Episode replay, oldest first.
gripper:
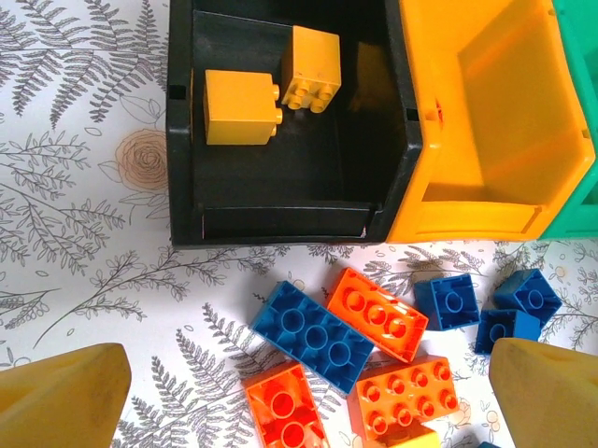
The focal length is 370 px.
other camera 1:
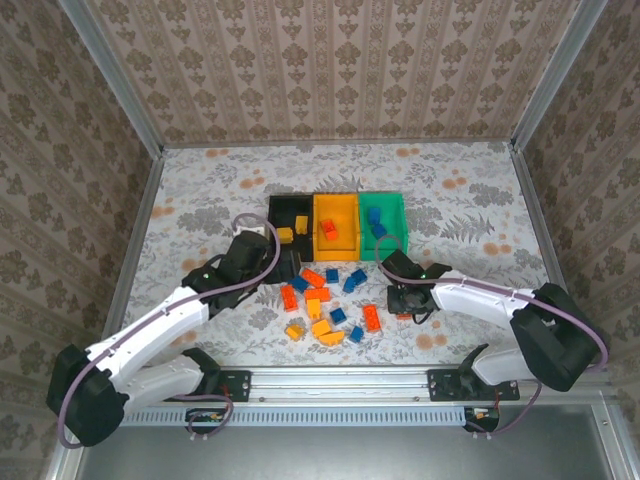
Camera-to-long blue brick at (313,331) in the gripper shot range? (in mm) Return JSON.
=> {"value_mm": 204}
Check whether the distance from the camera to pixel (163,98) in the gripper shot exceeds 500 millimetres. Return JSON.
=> {"value": false}
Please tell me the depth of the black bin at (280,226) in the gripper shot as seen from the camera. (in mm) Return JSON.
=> {"value_mm": 192}
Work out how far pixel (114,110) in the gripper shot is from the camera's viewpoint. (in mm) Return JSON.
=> {"value_mm": 218}
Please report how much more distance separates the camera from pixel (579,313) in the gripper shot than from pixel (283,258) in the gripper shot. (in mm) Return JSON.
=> {"value_mm": 60}
